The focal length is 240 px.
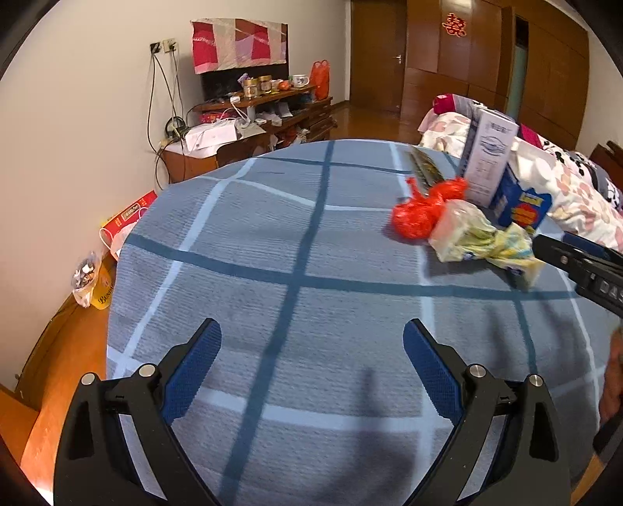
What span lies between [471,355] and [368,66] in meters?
4.023

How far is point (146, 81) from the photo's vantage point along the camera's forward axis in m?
0.781

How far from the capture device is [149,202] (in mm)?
1046

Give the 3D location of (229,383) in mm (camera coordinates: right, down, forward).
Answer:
(-51, 79, 127)

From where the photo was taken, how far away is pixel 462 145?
568 millimetres

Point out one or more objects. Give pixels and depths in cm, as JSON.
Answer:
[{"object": "wrapper", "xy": [479, 237], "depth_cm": 18.2}, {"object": "cluttered wooden cabinet", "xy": [249, 116], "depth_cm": 111.1}]

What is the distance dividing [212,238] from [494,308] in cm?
26.0

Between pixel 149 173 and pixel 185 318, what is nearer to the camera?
pixel 185 318

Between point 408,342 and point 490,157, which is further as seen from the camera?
point 490,157

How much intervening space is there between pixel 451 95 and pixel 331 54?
7.309 ft

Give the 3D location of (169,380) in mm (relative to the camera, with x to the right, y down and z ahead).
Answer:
(-47, 41, 61)

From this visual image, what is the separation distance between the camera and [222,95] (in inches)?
46.49

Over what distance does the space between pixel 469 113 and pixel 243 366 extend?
1.687m

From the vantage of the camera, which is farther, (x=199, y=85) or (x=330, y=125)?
(x=330, y=125)

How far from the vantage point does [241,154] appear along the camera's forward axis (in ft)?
3.644

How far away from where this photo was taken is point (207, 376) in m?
0.128

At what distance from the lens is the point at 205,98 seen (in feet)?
3.614

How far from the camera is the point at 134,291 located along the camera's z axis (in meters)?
0.163
